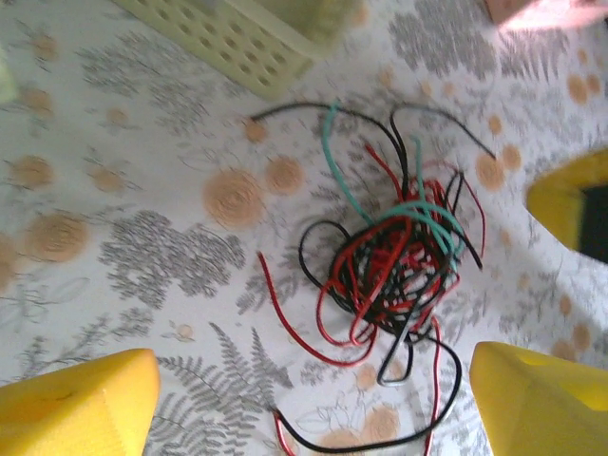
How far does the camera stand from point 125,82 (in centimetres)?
23.7

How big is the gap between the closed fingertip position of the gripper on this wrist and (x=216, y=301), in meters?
0.157

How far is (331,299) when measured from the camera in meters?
0.272

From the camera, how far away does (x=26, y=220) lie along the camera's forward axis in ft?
0.665

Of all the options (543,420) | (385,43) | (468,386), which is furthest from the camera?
(385,43)

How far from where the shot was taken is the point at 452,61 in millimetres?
372

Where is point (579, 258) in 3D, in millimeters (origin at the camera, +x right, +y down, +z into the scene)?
(302, 34, 406)

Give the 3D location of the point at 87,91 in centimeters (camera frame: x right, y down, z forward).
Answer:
(-13.5, -8.5, 22.6)

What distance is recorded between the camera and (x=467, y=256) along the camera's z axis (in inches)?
13.23

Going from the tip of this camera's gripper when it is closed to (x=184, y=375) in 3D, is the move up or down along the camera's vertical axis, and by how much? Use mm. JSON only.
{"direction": "down", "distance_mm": 55}

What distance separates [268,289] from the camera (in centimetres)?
25.4

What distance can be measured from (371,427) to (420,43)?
1.122ft

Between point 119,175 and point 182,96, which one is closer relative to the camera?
point 119,175

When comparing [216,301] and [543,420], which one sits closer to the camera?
[543,420]

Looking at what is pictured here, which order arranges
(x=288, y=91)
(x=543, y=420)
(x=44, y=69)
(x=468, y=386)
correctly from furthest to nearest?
(x=468, y=386), (x=288, y=91), (x=44, y=69), (x=543, y=420)

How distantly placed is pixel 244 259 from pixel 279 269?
0.026 m

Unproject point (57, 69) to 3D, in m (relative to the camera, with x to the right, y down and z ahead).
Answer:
(-0.151, -0.096, 0.221)

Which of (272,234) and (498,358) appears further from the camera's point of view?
(272,234)

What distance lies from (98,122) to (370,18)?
24.9 centimetres

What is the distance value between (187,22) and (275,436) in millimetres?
269

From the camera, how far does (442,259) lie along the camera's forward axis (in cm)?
27.0

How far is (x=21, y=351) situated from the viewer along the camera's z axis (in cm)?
19.3

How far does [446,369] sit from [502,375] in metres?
0.252

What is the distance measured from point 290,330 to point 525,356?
17.8 cm

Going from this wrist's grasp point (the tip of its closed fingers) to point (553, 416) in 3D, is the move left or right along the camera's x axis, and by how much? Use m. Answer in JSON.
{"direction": "right", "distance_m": 0.041}

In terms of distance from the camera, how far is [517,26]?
1.362 feet

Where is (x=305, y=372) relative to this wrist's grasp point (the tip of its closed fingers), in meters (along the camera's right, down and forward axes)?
(-0.003, 0.065, 0.161)
